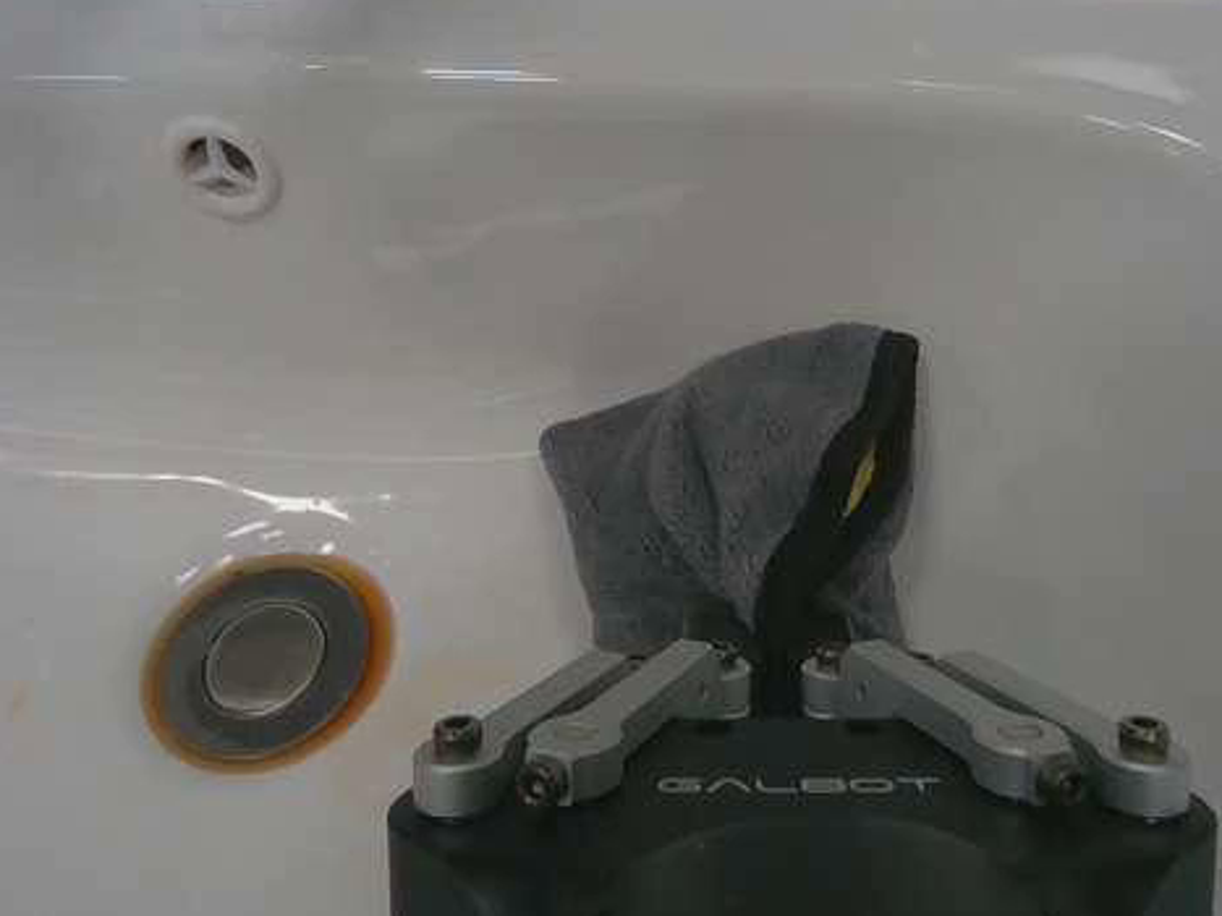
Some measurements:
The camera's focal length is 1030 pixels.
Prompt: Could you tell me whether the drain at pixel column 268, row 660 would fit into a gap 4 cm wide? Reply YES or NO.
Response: NO

